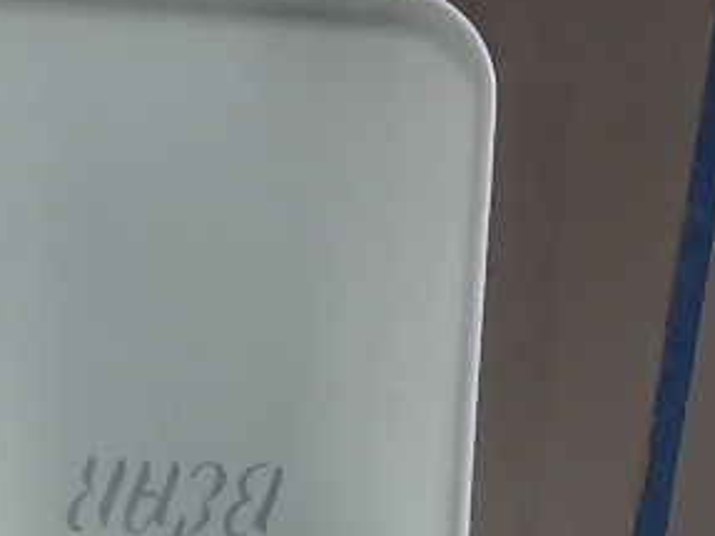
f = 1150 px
i need the depth for the surface at x=703, y=13
Measure in cm.
34.7 cm
Is the surface at x=404, y=31 less than 15 cm from the camera? Write 1 for yes and 0 for no.
0
Depth to the surface at x=198, y=497, please. Measure in cm.
36.8 cm
